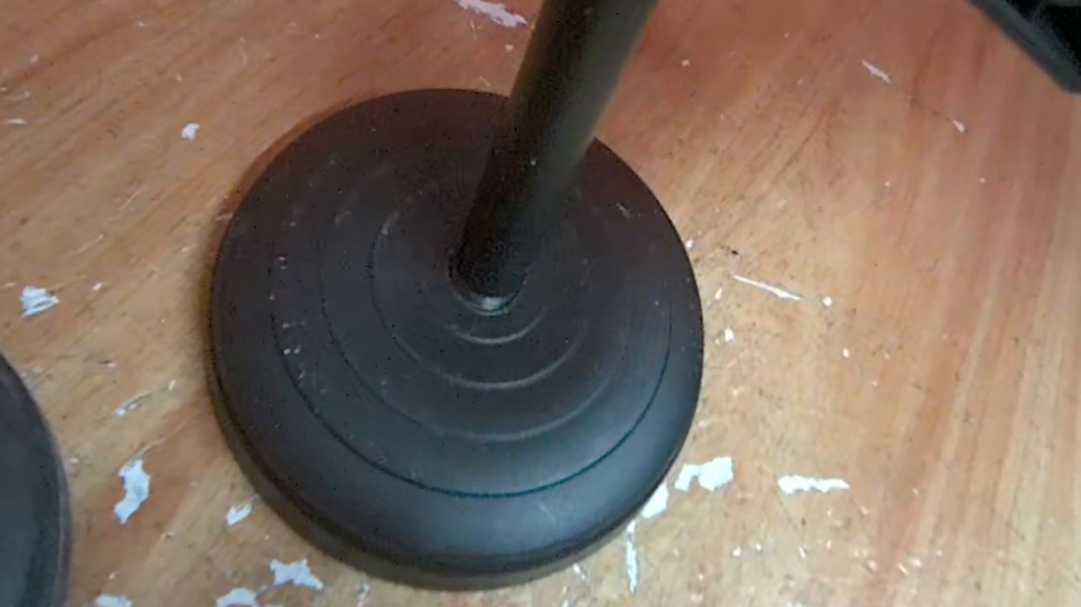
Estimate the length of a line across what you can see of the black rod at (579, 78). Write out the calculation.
Real size: about 1.6 cm
Endpoints: (523, 55), (613, 92)
Apparent size = sqrt((613 - 523)^2 + (92 - 55)^2) = 97 px
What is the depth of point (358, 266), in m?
0.193
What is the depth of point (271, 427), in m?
0.174
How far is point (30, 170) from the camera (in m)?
0.201
